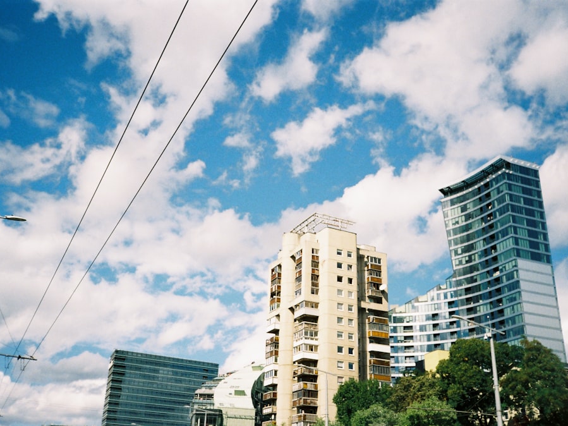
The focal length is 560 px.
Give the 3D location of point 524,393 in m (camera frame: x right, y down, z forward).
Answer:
(21.19, 15.86, 49.35)

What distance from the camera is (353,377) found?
7908cm

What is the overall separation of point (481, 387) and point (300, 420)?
2879cm

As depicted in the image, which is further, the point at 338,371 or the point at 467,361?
the point at 338,371

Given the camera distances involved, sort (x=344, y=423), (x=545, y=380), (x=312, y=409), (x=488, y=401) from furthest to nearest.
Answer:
(x=312, y=409)
(x=344, y=423)
(x=488, y=401)
(x=545, y=380)

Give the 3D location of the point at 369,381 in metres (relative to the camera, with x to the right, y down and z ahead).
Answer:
(10.54, 20.76, 69.45)

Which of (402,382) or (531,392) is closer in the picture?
(531,392)

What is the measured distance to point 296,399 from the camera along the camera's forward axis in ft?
259

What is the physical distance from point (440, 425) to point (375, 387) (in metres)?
16.4

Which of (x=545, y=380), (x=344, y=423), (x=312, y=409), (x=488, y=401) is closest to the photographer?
(x=545, y=380)

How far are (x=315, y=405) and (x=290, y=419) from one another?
16.2 feet

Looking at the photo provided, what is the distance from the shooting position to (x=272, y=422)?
7909 cm

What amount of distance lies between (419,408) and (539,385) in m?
10.2

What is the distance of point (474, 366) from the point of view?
56.9 metres

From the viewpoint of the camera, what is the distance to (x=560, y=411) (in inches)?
1809

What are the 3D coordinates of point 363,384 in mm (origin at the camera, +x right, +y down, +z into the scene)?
(9742, 20941, 68767)

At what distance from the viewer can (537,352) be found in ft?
160

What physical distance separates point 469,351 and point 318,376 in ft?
90.5

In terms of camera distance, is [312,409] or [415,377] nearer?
[415,377]

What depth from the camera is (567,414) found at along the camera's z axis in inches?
1793

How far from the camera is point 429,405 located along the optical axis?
52656mm

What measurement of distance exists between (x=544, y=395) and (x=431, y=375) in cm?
1736

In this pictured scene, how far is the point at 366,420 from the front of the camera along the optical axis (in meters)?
58.4
